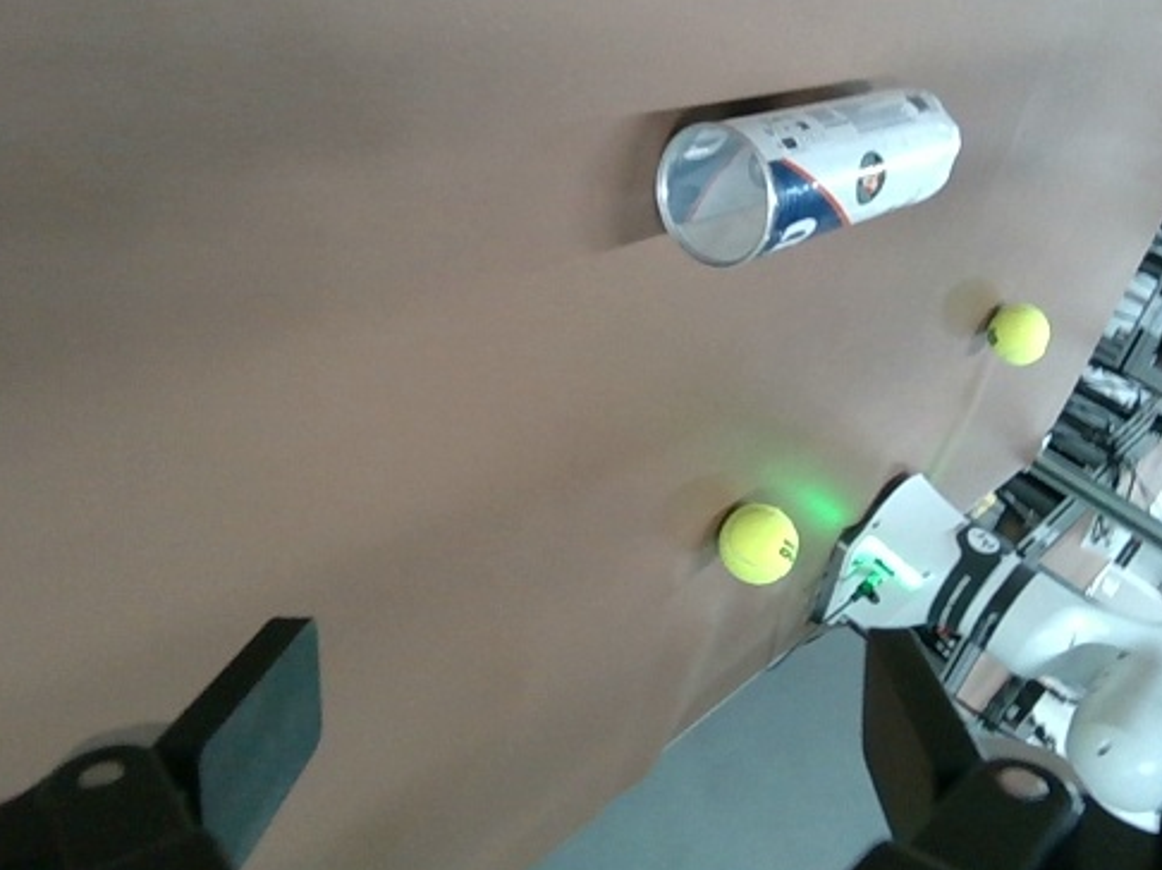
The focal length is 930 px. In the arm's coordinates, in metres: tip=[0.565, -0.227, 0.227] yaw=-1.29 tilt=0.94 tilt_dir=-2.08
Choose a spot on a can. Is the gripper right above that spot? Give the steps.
Can: at (809, 175)
Going straight down, the gripper lands at: (106, 188)
Gap right in the picture ≈ 0.295 m
Gap up in the picture ≈ -0.096 m
Picture right, in the arm's axes = (cos(yaw), sin(yaw)) = (cos(-1.29), sin(-1.29)) = (0.277, -0.961)
Picture up, in the arm's axes = (-sin(yaw), cos(yaw)) = (0.961, 0.277)
Move = gap right × picture right + gap up × picture up = 0.295 × (0.277, -0.961) + (-0.096) × (0.961, 0.277) = (-0.011, -0.310) m
Goal = tip + move = (0.565, -0.227) + (-0.011, -0.310) = (0.554, -0.537) m
Distance to move = √((-0.011)² + (-0.310)²) = 0.310 m
Lined up (within 0.02 m)? 0.310 ≥ 0.02, so no
